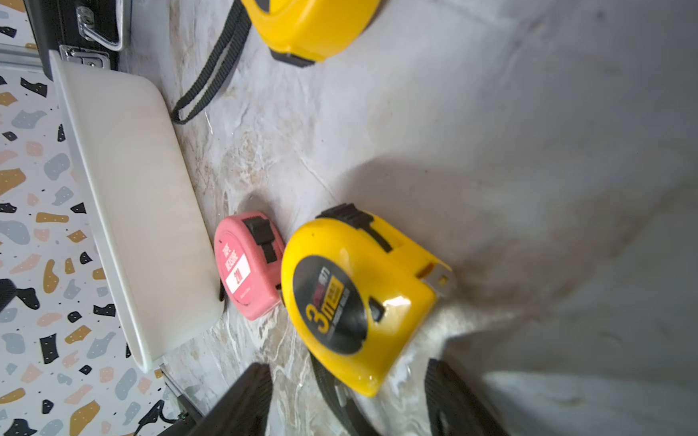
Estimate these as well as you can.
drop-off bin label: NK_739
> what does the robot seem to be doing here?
it seems to be reaching to pick up a tape measure from the table.
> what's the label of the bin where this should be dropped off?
the drop-off bin label is NK_739.
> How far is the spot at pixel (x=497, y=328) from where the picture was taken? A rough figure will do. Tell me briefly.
Looks like 8 cm.
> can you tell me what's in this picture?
a gripper is over a marbled surface with two yellow tape measures, a smaller pink one and a white plastic container, next to a colourful terrazzo-patterned area.
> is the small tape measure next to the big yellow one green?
no, it's pink
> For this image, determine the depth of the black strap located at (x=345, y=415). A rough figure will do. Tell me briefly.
About 13 cm from the camera.
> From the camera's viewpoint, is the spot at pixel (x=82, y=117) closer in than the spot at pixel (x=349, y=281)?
no
